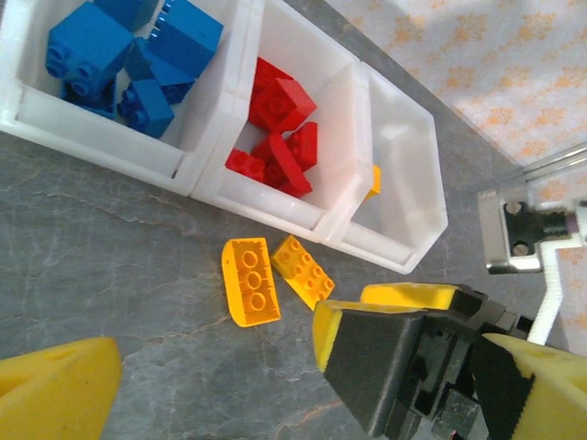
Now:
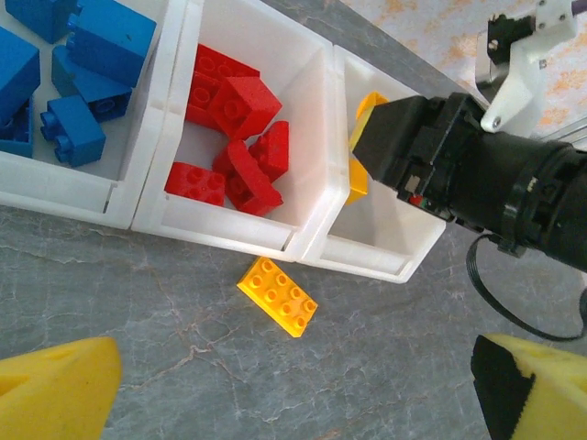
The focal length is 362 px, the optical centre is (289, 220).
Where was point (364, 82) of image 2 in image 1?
[383, 94]
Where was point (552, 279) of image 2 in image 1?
[530, 291]
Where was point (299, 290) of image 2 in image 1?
[320, 269]
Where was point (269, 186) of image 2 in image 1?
[301, 175]
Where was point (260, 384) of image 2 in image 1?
[284, 348]
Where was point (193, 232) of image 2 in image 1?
[242, 205]
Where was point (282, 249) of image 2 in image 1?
[311, 229]
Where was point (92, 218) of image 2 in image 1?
[161, 182]
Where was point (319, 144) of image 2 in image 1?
[348, 141]
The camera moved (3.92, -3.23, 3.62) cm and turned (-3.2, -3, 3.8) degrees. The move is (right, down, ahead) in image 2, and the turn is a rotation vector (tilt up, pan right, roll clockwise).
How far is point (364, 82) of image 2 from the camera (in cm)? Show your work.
In image 1: (383, 94)
Lens distortion: small
Without the rotation = (383, 94) rotated by (3.2, 3, -3.8) degrees = (396, 62)
Shift in x = 396 − 364 = 32 px
Pixels from centre = 396 − 289 = 107 px
Depth = (focal length × move right − pixels from centre × move ahead) ÷ shift = (362 × 3.92 − 107 × 3.62) ÷ 32 = (1419.04 − 387.34) ÷ 32 = 1031.7 ÷ 32 = 32.2 cm
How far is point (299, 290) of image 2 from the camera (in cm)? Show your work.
In image 1: (320, 269)
Lens distortion: small
Without the rotation = (320, 269) rotated by (3.2, 3, -3.8) degrees = (341, 246)
Shift in y = 246 − 290 = -44 px
Pixels from centre = 246 − 220 = 26 px
Depth = (focal length × move down − pixels from centre × move ahead) ÷ shift = (362 × (-3.23) − 26 × 3.62) ÷ (-44) = (-1169.26 − 94.12) ÷ (-44) = -1263.38 ÷ (-44) = 28.7 cm
